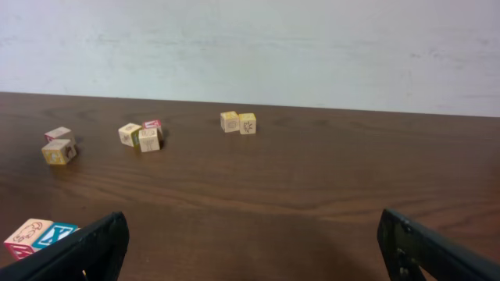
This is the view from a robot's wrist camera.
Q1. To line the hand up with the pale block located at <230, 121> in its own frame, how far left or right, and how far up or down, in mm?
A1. left: 36 millimeters, down: 98 millimeters

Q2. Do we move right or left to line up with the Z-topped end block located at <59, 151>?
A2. left

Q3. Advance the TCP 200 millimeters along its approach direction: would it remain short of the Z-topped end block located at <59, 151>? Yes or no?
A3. yes

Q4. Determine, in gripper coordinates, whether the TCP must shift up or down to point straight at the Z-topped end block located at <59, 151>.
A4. down

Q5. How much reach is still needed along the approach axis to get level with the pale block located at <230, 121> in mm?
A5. 382 millimeters

